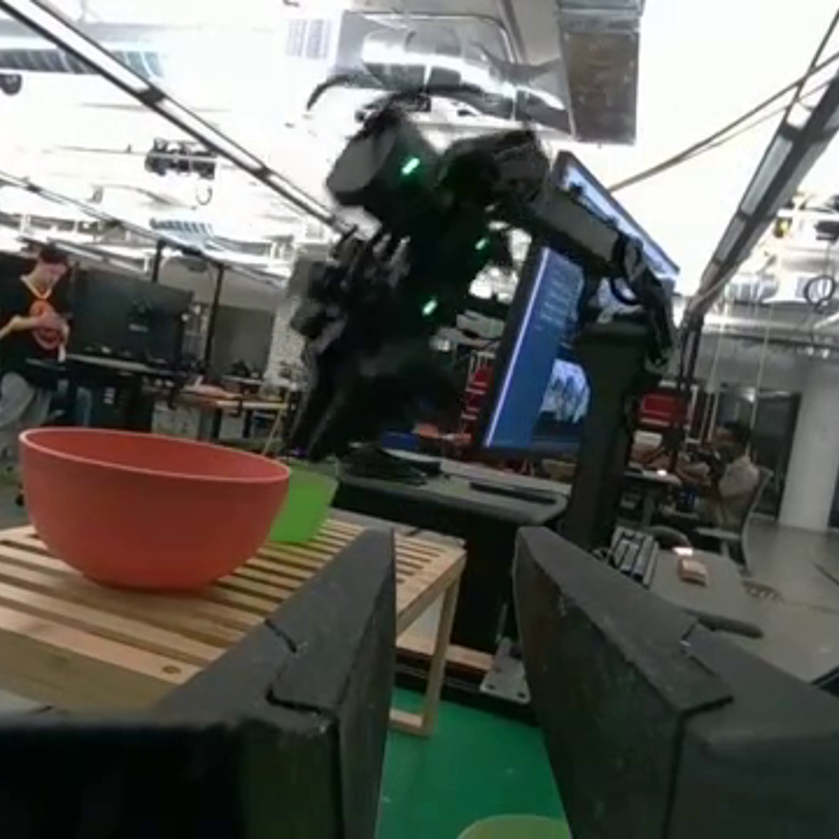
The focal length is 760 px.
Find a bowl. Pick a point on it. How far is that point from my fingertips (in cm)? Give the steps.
Where the fingertips would meet: at (458, 558), depth ≈ 11.0 cm
Bowl: at (152, 504), depth ≈ 36.0 cm
Ahead = object depth − fingertip depth = 36.0 − 11.0 = 25.0 cm
Right of the fingertips ≈ -12.3 cm
Down from the fingertips ≈ 1.8 cm
Distance = √(ahead² + right² + down²) = √(25.0² + (-12.3)² + 1.8²) = 27.9 cm
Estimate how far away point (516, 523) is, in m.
1.15
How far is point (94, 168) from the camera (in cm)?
531.4
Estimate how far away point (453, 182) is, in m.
0.52
